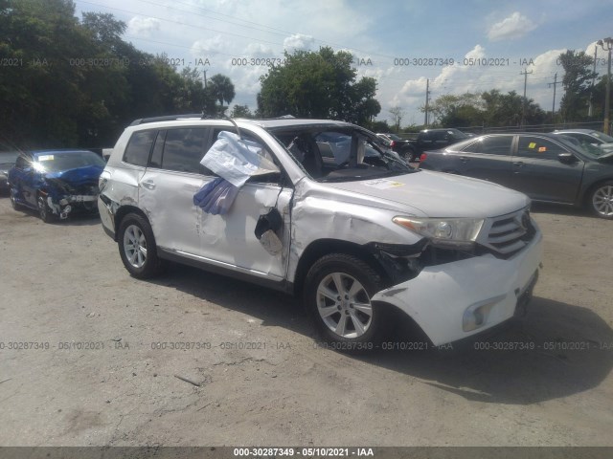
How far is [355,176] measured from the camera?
474 centimetres

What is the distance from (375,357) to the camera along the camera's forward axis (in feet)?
13.8

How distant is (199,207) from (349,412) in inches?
103

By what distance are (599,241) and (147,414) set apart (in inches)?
272

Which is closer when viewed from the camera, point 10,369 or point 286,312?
point 10,369

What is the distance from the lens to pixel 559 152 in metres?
9.80

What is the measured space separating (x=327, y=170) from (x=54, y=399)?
3.04 meters

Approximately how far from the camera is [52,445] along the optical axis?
3.23 m

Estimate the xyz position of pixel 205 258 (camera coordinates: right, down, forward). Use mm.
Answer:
(-1025, 296, 5277)

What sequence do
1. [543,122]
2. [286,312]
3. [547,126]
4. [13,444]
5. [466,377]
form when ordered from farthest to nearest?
[543,122] → [547,126] → [286,312] → [466,377] → [13,444]

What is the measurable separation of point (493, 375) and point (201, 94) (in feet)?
183

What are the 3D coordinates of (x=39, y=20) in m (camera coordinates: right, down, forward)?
(-12.16, -9.54, 23.72)

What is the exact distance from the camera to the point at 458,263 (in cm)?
364

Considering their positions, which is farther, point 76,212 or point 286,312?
point 76,212

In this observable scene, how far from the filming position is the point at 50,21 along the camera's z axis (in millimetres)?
24969

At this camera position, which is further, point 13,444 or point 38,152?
point 38,152

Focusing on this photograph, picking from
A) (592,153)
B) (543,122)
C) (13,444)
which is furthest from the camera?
(543,122)

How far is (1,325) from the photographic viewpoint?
516 centimetres

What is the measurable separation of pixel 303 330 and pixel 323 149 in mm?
1867

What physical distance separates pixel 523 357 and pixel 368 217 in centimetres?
171

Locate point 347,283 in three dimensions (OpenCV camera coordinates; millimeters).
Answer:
(326, 433, 4168)

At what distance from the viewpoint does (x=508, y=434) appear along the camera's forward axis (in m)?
3.15

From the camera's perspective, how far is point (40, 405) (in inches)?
145
